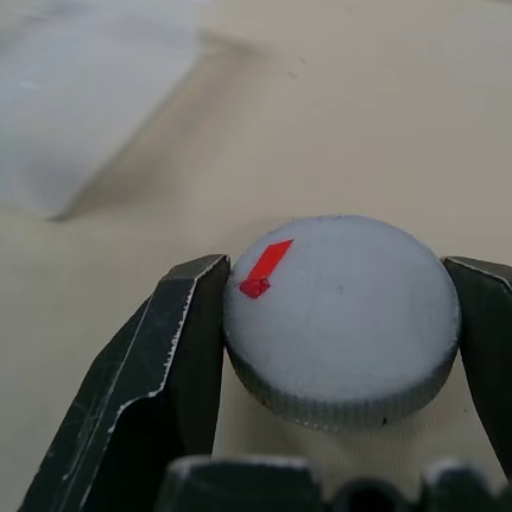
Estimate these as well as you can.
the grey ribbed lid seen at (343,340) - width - 4.4 cm
